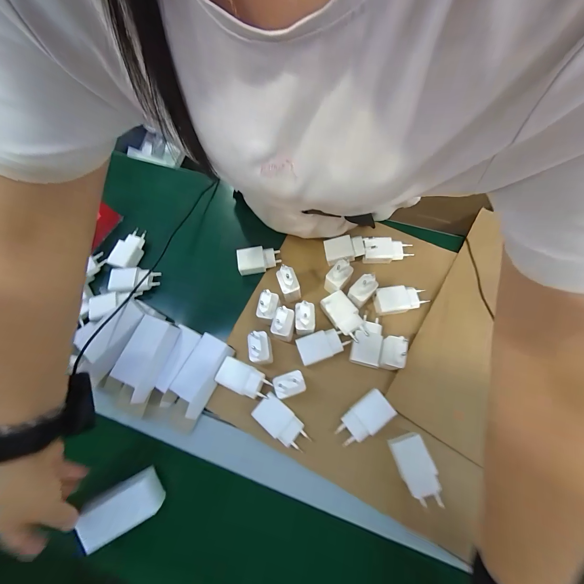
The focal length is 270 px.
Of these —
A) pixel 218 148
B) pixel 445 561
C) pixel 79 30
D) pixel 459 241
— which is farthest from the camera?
pixel 459 241

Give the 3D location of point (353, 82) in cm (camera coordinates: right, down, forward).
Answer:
(3.6, -12.3, 15.6)

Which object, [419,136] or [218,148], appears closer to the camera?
[419,136]

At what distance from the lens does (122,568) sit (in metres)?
0.327

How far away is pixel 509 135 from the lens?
131 millimetres

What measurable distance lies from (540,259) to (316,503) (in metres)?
0.391

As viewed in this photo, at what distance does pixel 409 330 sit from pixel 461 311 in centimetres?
7.6

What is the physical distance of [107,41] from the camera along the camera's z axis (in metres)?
0.155

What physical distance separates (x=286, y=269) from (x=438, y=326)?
247mm

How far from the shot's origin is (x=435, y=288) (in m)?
0.425

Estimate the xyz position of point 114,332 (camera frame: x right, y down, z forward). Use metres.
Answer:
(-0.243, 0.055, 0.363)

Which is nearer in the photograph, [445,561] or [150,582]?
[445,561]

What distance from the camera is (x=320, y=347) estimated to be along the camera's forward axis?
1.242ft

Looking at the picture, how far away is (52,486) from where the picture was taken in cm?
28.6

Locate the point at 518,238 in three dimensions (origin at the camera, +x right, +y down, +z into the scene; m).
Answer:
(0.135, -0.032, 0.159)

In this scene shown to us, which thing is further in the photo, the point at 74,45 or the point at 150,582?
the point at 150,582

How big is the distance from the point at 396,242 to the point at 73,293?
0.438 metres

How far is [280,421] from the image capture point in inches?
13.70

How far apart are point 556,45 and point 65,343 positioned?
408mm

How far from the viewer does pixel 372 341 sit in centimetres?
38.0

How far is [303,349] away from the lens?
37.7 centimetres

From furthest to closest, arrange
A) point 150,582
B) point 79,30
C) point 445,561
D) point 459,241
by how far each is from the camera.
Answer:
point 459,241 → point 150,582 → point 445,561 → point 79,30

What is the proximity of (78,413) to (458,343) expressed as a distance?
48.7cm
